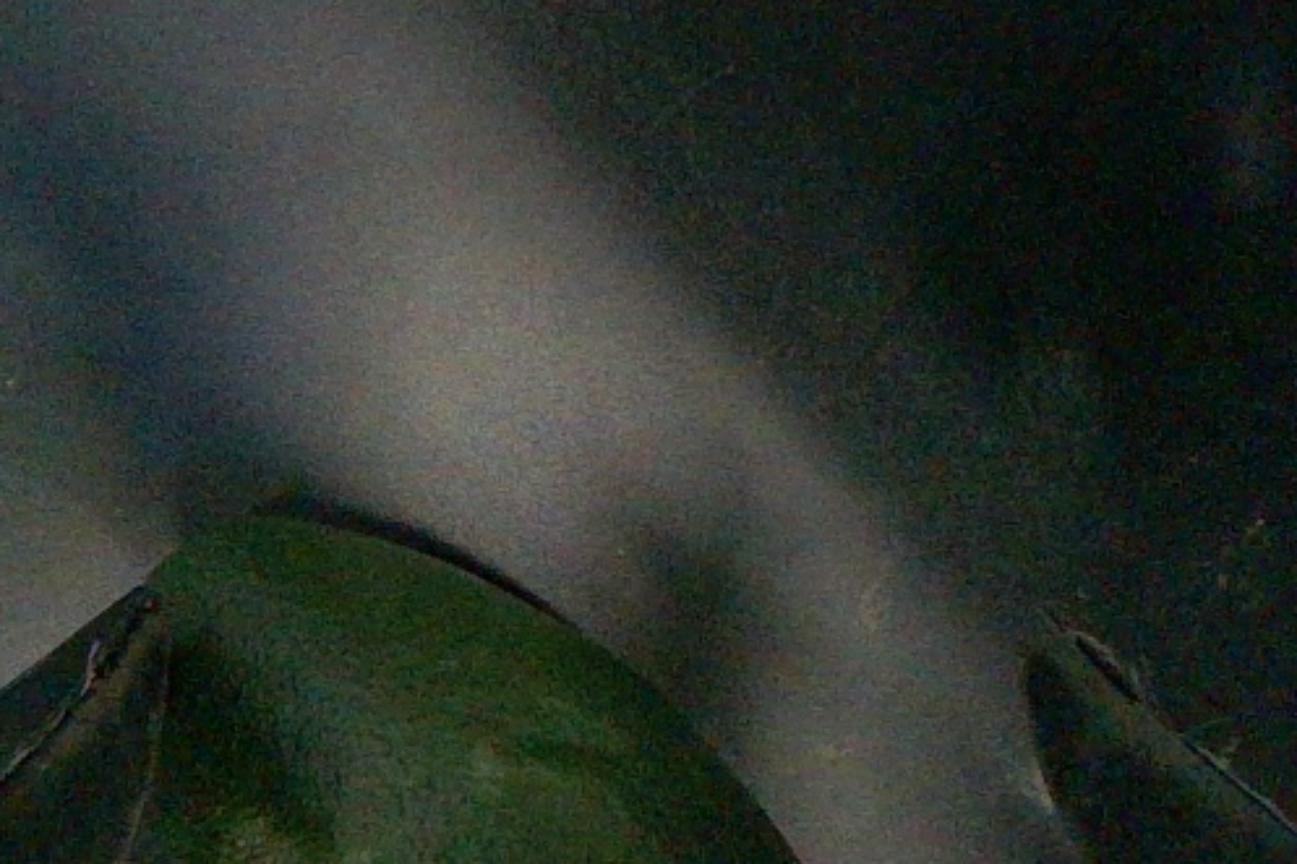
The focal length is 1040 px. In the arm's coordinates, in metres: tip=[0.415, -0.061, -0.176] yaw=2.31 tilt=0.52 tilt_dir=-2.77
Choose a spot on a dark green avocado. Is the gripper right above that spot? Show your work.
Dark green avocado: pixel (455, 810)
Going straight down, the gripper lands at: (531, 582)
Offset right in the picture ≈ -0.015 m
Offset up in the picture ≈ -0.011 m
Picture right, in the arm's axes = (cos(yaw), sin(yaw)) = (cos(2.31), sin(2.31)) = (-0.674, 0.739)
Picture up, in the arm's axes = (-sin(yaw), cos(yaw)) = (-0.739, -0.674)
Move = offset right · picture right + offset up · picture up = -0.015 · (-0.674, 0.739) + (-0.011) · (-0.739, -0.674) = (0.018, -0.004) m
New position = tip + move = (0.415, -0.061) + (0.018, -0.004) = (0.433, -0.065) m
Length of the move = √(0.018² + (-0.004)²) = 0.018 m
Lined up (within 0.02 m)? 0.018 < 0.02, so yes
